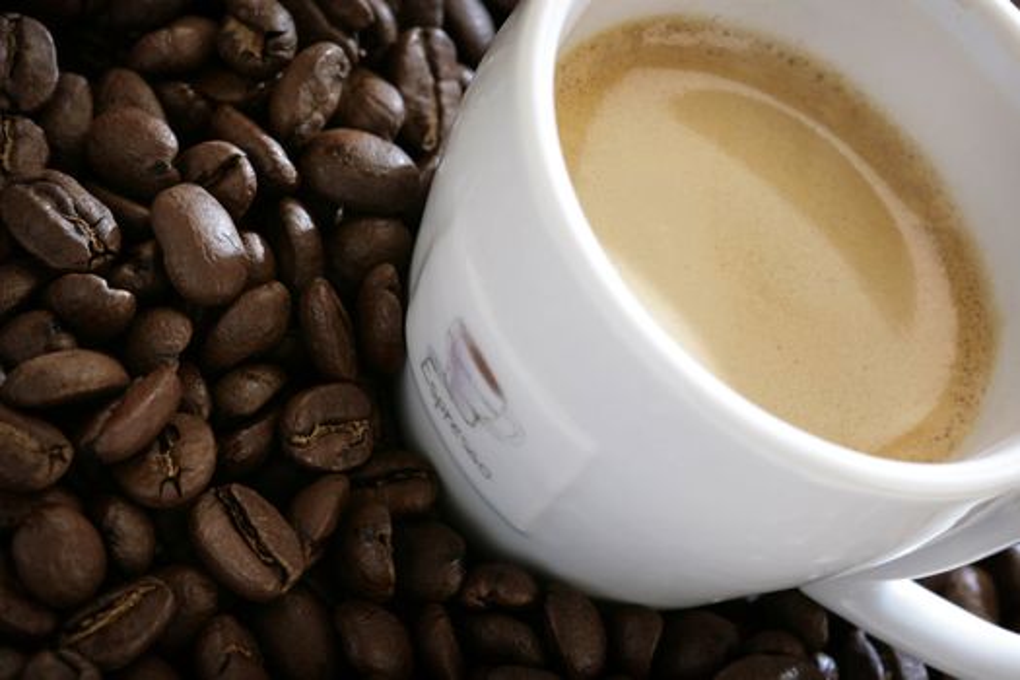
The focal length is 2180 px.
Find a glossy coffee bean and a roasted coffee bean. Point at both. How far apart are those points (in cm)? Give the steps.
Glossy coffee bean: pixel (199, 245), depth ≈ 18.8 cm
Roasted coffee bean: pixel (426, 86), depth ≈ 21.6 cm
Gap across the image ≈ 2.5 cm
Depth gap = 21.6 − 18.8 = 2.8 cm
Distance = √(gap across the image² + depth gap²) = √(2.5² + 2.8²) = 3.8 cm
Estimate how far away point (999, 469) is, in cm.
16.9
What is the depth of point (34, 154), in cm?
19.4
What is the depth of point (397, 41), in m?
0.218
